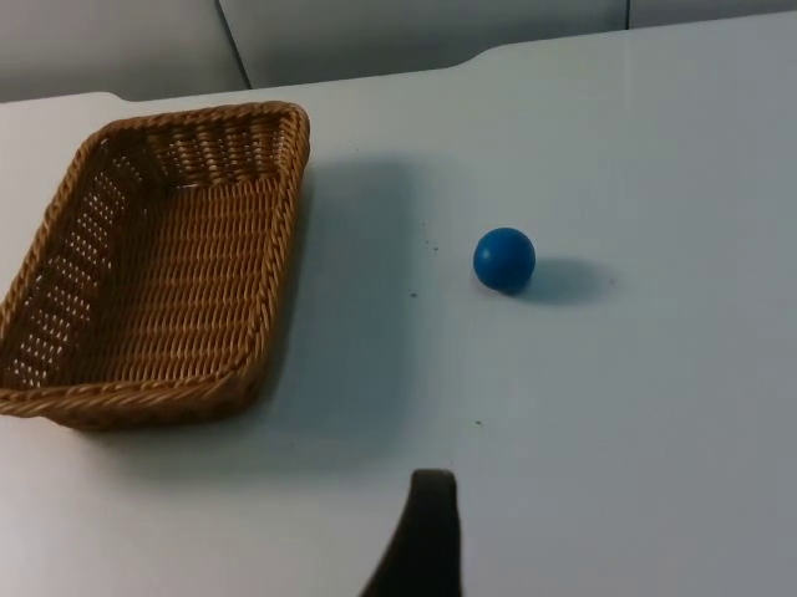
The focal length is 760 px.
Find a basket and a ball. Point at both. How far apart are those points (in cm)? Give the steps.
Basket: pixel (293, 187), depth ≈ 57.2 cm
Ball: pixel (504, 260), depth ≈ 51.0 cm
Difference across the image ≈ 16.2 cm
Depth difference = 57.2 - 51.0 = 6.2 cm
Straight-line distance = sqrt(difference across the image^2 + depth difference^2) = sqrt(16.2^2 + 6.2^2) = 17.3 cm
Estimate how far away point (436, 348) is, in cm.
51.4
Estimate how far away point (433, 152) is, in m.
0.66
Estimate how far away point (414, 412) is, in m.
0.48
